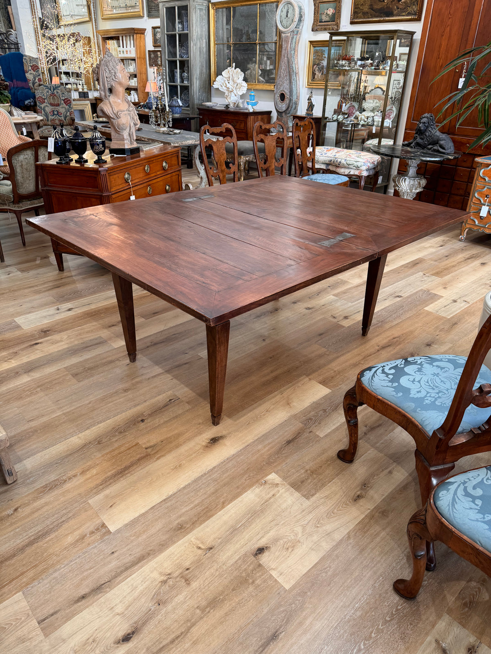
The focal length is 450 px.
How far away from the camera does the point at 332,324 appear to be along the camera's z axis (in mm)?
2734

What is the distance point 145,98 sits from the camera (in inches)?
305

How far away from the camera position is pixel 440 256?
388 cm

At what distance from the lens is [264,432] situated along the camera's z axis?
1903 mm

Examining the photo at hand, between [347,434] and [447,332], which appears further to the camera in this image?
[447,332]

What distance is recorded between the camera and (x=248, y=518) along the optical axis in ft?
5.04

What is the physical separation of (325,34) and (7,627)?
234 inches

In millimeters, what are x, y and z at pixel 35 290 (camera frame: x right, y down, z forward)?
(-1424, -245, 3064)

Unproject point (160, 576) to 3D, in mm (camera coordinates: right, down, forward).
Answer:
(-253, 743, 1344)

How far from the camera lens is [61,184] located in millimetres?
3084

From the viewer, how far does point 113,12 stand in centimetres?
788

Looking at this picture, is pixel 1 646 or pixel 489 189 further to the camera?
pixel 489 189

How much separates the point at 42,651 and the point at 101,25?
980cm

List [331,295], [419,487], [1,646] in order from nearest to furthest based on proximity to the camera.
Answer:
[1,646]
[419,487]
[331,295]

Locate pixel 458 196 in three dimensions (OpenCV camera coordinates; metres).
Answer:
(2.04, -1.25, 4.33)

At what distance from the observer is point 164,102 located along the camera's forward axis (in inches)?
197

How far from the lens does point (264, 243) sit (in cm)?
187

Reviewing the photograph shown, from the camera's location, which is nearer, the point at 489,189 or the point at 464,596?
the point at 464,596

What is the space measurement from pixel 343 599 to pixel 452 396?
68 centimetres

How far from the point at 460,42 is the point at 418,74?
423 mm

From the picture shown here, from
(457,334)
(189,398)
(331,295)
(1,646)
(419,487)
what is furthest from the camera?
(331,295)

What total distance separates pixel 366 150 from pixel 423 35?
109cm

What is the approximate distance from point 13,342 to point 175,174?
2.02 meters
